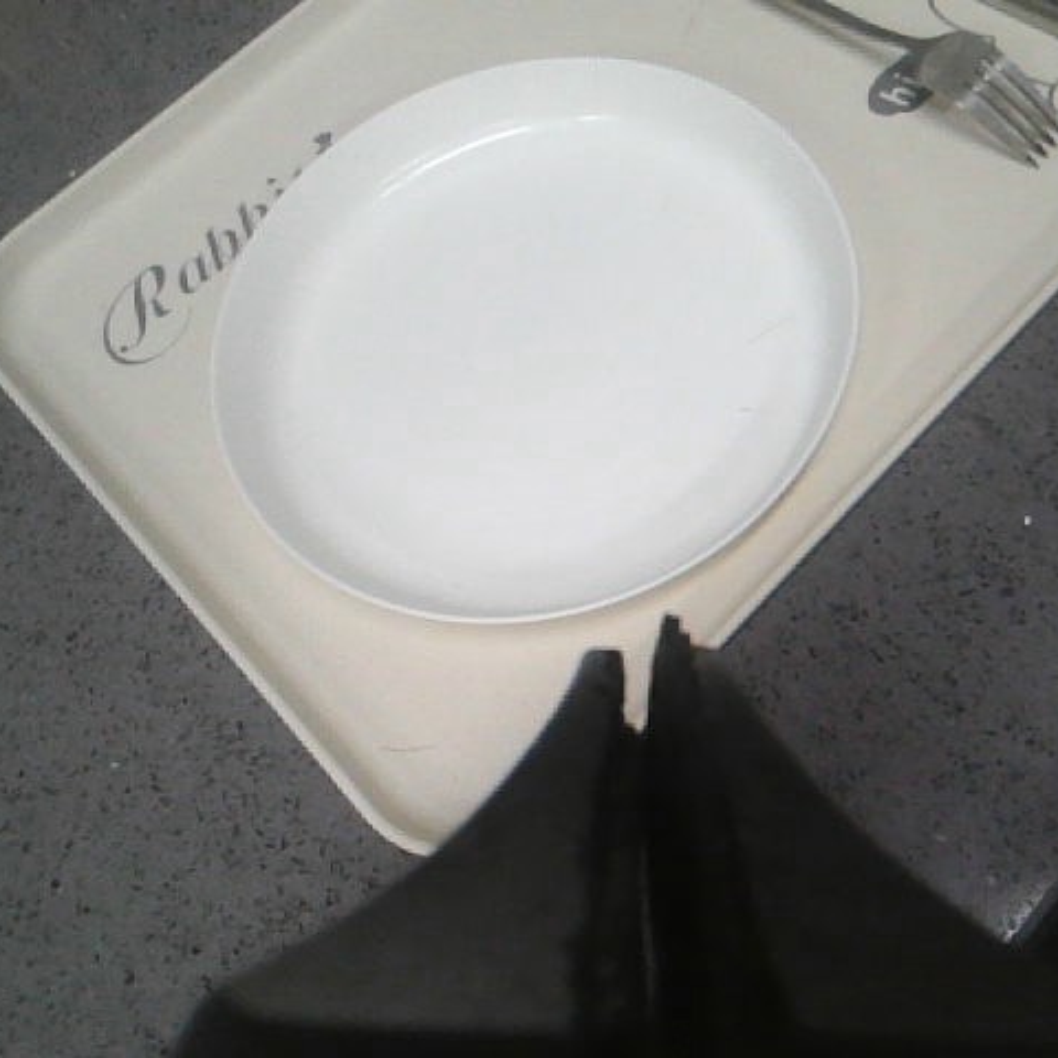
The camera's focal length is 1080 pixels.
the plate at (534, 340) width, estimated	18.5 cm
